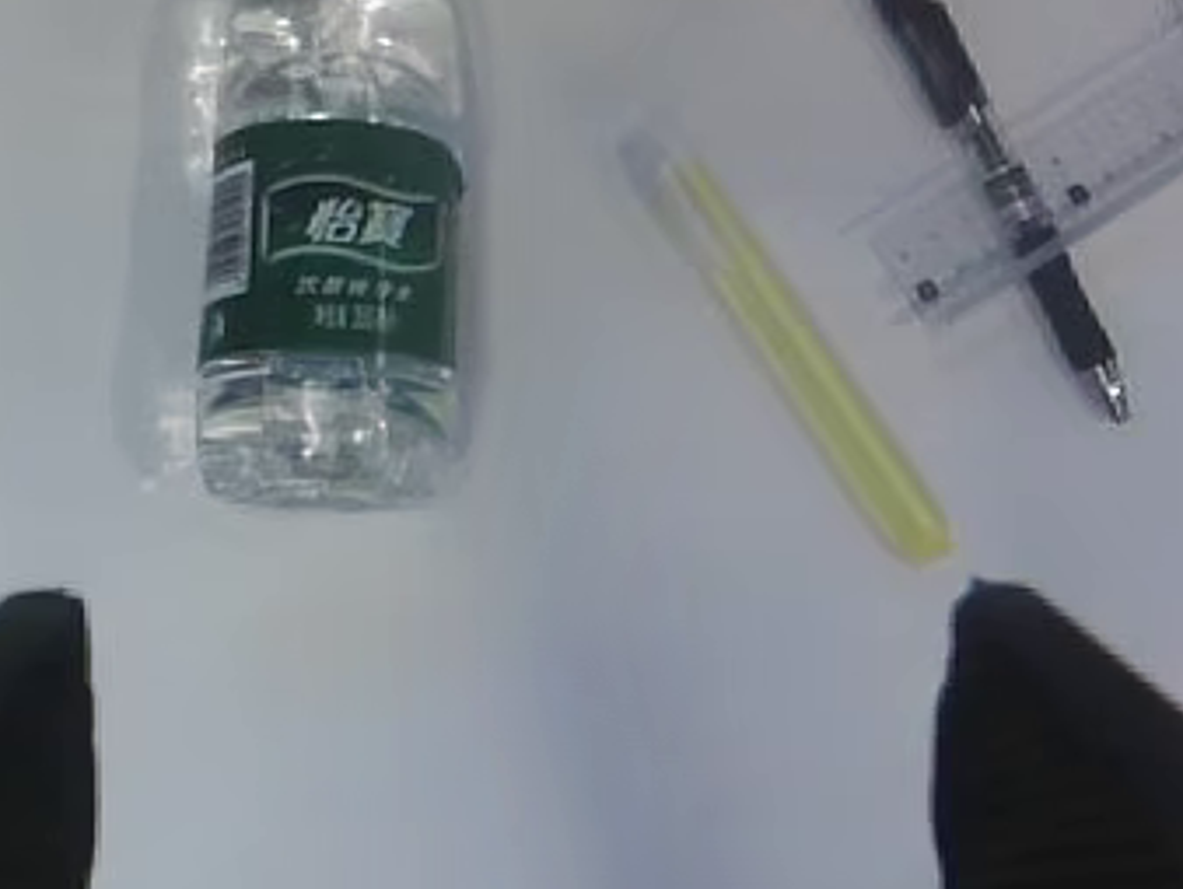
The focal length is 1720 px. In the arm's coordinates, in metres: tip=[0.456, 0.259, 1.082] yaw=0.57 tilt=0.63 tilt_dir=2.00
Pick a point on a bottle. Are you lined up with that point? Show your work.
Bottle: at (337, 106)
Spot straight below the gripper: (363, 712)
Error right in the image ≈ -0.012 m
Error up in the image ≈ 0.135 m
Image right, in the arm's axes = (cos(yaw), sin(yaw)) = (cos(0.57), sin(0.57)) = (0.842, 0.540)
Image up, in the arm's axes = (-sin(yaw), cos(yaw)) = (-0.540, 0.842)
Move = error right × image right + error up × image up = -0.012 × (0.842, 0.540) + 0.135 × (-0.540, 0.842) = (-0.083, 0.107) m
New position = tip + move = (0.456, 0.259) + (-0.083, 0.107) = (0.373, 0.366) m
Distance to move = √((-0.083)² + 0.107²) = 0.135 m
Lined up (within 0.02 m)? 0.135 ≥ 0.02, so no
